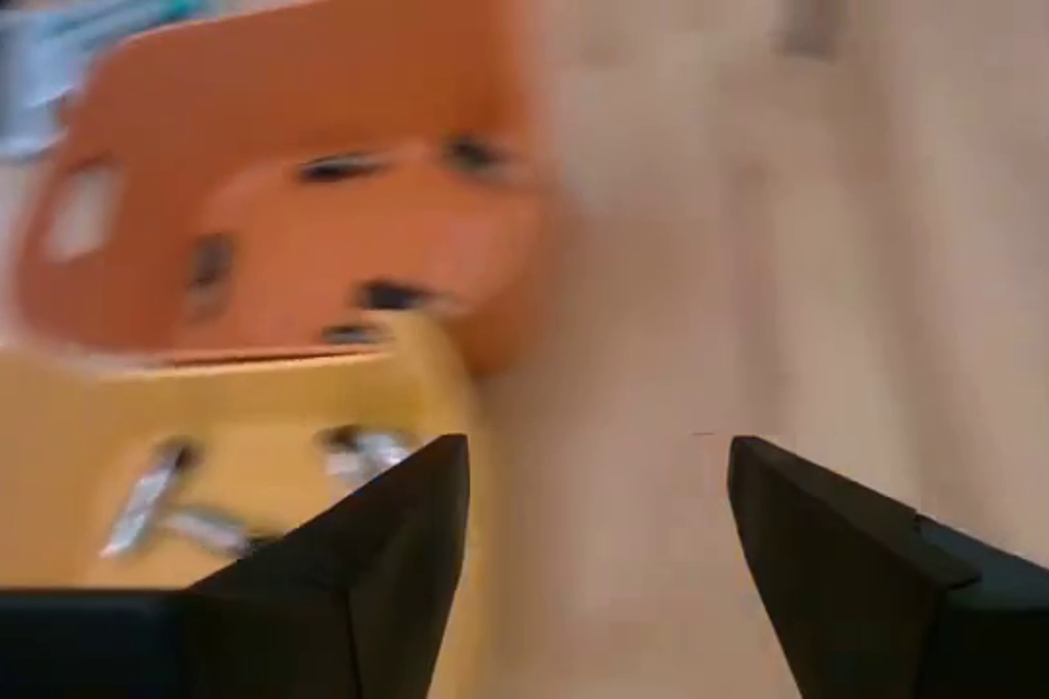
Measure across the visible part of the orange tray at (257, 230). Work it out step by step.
Physical size ≈ 20.1 cm
Edge pixels: (43, 185), (542, 185)
Size in the image = 542 − 43 = 499 px
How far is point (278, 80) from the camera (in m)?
0.283
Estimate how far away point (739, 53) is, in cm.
28.7
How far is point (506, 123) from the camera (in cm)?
29.1
